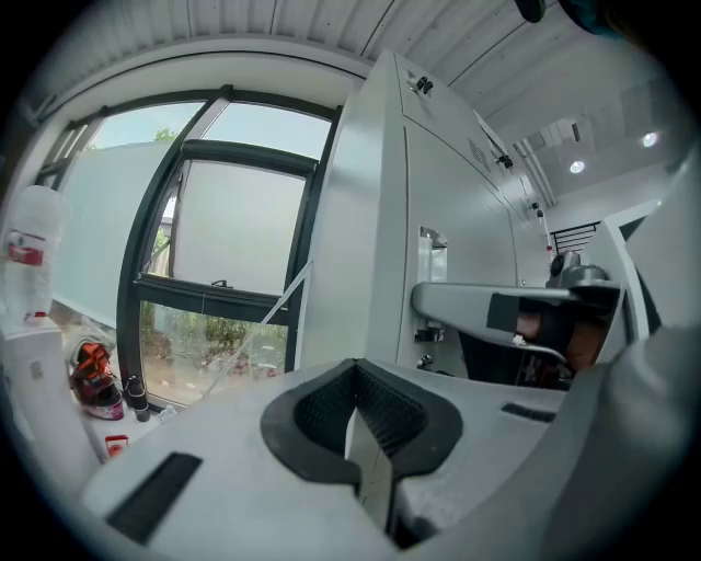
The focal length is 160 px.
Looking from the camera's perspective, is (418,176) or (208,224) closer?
(418,176)

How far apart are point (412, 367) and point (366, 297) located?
0.076 m

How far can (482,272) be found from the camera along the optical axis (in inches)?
7.31

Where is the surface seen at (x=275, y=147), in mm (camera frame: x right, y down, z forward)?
(-466, -810, 808)

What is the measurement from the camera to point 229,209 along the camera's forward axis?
79.1 centimetres

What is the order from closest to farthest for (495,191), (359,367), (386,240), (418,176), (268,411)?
(268,411), (359,367), (386,240), (418,176), (495,191)

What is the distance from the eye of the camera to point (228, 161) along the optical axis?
2.397 ft

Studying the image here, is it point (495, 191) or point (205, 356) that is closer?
point (495, 191)

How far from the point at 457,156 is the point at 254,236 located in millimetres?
968

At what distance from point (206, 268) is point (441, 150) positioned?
1115 millimetres

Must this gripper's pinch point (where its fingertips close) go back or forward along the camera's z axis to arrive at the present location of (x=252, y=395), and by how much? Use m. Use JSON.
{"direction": "back", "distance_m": 0.050}

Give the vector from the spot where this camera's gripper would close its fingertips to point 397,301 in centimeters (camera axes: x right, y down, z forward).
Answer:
(2.9, -3.5, 2.0)

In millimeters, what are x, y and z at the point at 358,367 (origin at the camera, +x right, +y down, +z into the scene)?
(5, 57, 98)

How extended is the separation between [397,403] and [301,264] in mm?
811

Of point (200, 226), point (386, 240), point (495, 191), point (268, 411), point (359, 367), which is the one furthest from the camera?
point (200, 226)

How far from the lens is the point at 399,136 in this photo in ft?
0.512

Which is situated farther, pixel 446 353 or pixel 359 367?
pixel 446 353

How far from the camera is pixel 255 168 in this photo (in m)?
0.809

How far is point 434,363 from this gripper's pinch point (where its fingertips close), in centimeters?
8.2

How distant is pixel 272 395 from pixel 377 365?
63mm

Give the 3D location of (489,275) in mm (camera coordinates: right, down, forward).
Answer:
(192, -5, 193)

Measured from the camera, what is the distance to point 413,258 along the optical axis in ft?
0.460

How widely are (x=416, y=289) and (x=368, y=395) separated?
0.276ft

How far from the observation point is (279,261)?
89.5 cm

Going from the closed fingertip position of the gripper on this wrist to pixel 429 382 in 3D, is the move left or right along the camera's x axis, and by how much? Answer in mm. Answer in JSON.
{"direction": "right", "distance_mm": 32}

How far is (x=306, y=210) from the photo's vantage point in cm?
85.0

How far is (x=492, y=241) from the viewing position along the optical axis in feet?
0.683
